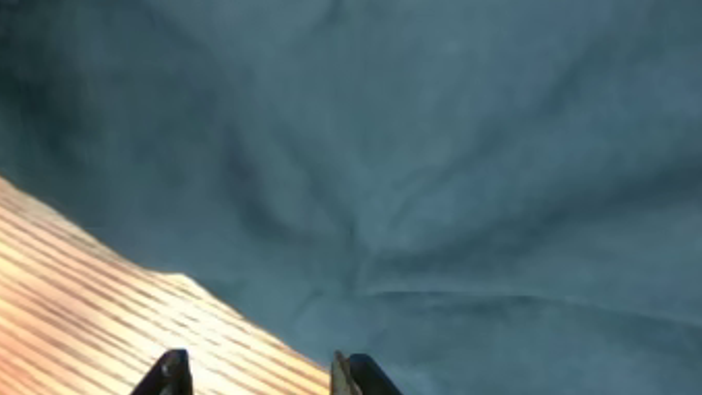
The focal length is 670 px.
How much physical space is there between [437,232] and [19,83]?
17.3cm

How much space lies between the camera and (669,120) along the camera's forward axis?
0.616 feet

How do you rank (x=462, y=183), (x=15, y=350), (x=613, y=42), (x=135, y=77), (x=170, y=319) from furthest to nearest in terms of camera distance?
(x=15, y=350), (x=170, y=319), (x=135, y=77), (x=462, y=183), (x=613, y=42)

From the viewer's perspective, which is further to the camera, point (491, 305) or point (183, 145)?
point (183, 145)

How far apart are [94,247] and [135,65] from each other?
0.259 feet

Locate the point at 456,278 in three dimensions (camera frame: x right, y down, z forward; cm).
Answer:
(3.2, 2.5, 21.8)

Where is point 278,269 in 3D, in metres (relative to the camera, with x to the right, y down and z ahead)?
(-0.026, 0.025, 0.239)

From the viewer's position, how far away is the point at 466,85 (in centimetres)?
20.3

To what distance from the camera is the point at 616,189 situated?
196 mm

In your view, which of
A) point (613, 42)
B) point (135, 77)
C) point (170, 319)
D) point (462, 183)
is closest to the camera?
point (613, 42)

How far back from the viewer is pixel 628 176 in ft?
0.638

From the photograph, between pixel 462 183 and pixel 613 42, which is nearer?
pixel 613 42

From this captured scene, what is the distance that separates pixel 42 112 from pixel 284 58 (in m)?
0.107

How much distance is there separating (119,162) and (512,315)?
0.150 metres

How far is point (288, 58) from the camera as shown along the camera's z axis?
21.8 cm

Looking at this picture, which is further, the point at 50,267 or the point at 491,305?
the point at 50,267

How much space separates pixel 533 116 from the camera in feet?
0.652

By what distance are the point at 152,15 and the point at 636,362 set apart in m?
0.191

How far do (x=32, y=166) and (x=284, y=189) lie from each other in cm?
11.0

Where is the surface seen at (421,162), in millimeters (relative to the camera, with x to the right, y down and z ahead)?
(21, -11, 213)

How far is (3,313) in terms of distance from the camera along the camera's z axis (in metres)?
0.294

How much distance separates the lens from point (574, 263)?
205 mm

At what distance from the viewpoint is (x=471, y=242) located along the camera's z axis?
21.4cm
